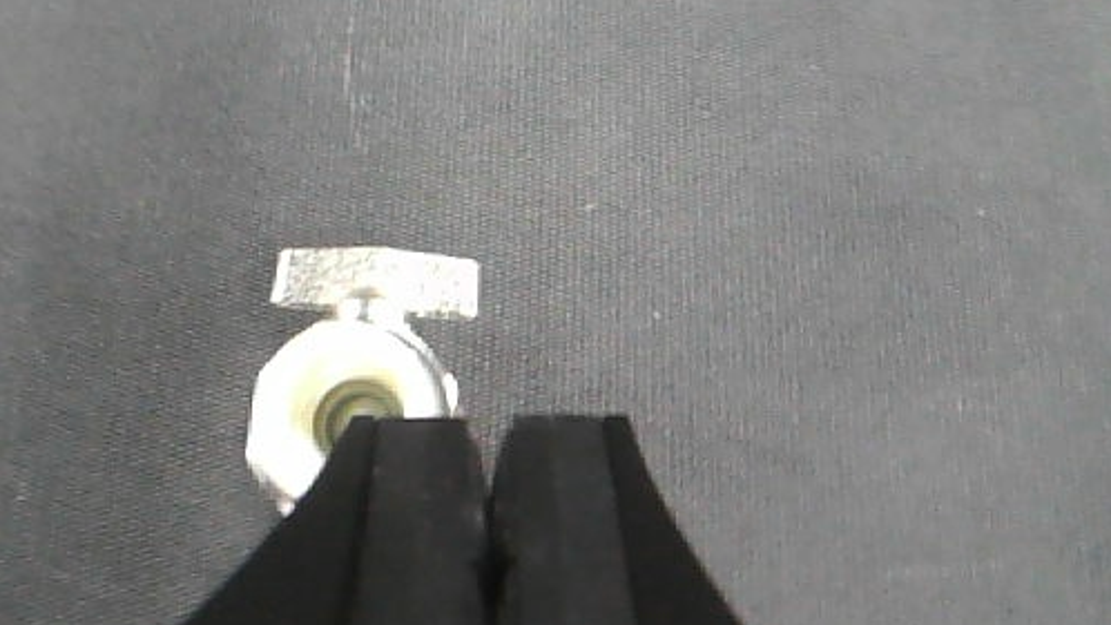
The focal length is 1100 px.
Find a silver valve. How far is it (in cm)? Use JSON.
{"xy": [358, 364], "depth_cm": 22.2}
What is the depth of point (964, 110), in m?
0.32
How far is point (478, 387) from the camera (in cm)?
30.0
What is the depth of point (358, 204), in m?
0.32
